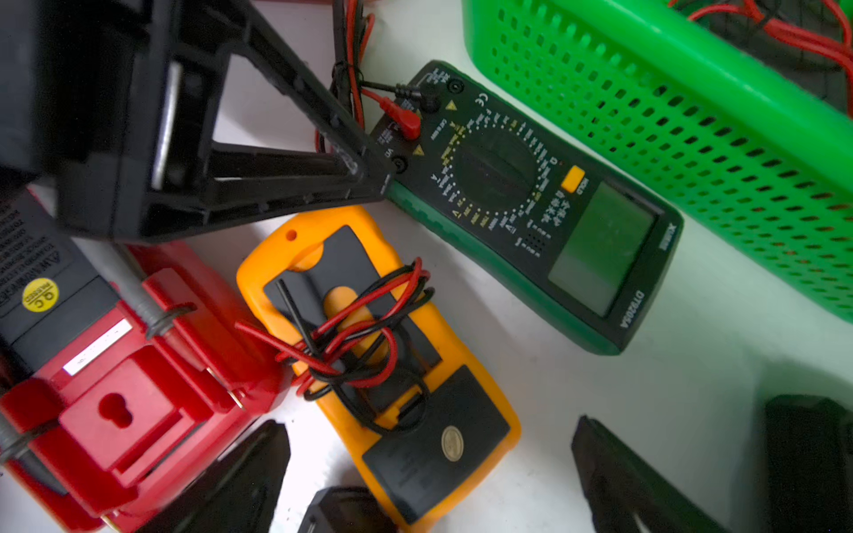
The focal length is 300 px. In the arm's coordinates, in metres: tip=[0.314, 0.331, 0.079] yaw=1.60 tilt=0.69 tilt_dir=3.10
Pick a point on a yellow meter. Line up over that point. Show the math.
Yellow meter: at (433, 443)
Going straight down, the gripper lands at: (424, 411)
Error right in the image ≈ 0.004 m
Error up in the image ≈ -0.012 m
Image right, in the arm's axes = (cos(yaw), sin(yaw)) = (cos(1.60), sin(1.60)) = (-0.029, 1.000)
Image up, in the arm's axes = (-sin(yaw), cos(yaw)) = (-1.000, -0.029)
Move = error right · image right + error up · image up = 0.004 · (-0.029, 1.000) + (-0.012) · (-1.000, -0.029) = (0.012, 0.004) m
New position = tip + move = (0.314, 0.331) + (0.012, 0.004) = (0.326, 0.335) m
Length of the move = √(0.012² + 0.004²) = 0.013 m
Lined up already (within 0.02 m)? 0.013 < 0.02, so yes
